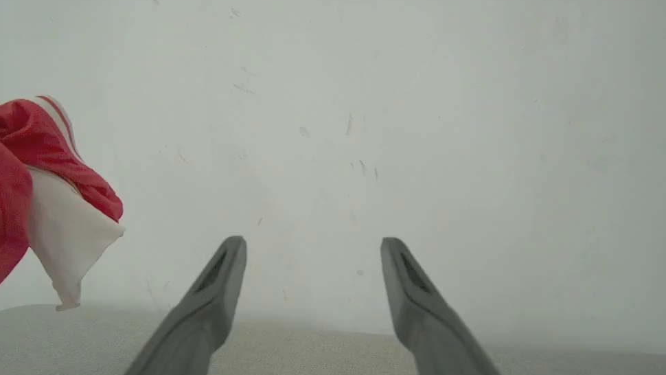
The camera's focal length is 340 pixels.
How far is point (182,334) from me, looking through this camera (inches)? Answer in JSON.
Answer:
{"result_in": 2.7}
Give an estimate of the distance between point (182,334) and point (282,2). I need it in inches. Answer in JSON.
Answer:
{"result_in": 18.1}
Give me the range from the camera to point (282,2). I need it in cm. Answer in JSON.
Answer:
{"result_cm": 44.0}
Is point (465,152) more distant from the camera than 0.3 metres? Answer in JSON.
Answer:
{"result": true}
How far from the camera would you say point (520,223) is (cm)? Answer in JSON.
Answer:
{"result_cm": 43.9}
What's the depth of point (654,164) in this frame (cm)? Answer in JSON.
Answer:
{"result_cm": 39.2}
